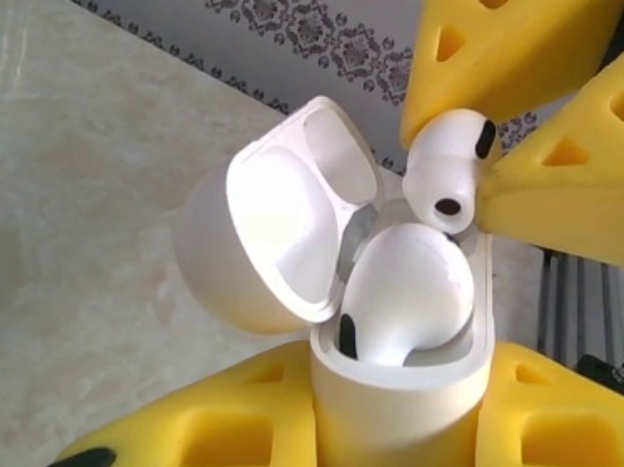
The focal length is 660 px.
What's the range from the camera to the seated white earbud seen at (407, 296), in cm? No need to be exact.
7 centimeters

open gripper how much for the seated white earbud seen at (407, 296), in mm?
15 millimeters

